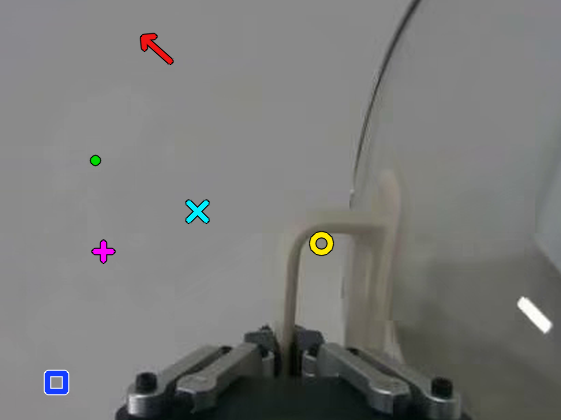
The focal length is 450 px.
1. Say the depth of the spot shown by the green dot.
541 millimetres.
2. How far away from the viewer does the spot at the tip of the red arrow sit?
472 millimetres.
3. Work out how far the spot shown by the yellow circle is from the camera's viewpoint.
597 millimetres.
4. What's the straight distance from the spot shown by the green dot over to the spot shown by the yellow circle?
305 millimetres.
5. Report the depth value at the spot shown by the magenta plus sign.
603 millimetres.
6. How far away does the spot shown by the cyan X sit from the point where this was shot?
574 millimetres.
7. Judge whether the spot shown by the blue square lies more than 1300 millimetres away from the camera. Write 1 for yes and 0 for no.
0
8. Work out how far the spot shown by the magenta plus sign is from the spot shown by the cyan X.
149 millimetres.
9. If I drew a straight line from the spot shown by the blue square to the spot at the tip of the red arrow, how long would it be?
479 millimetres.
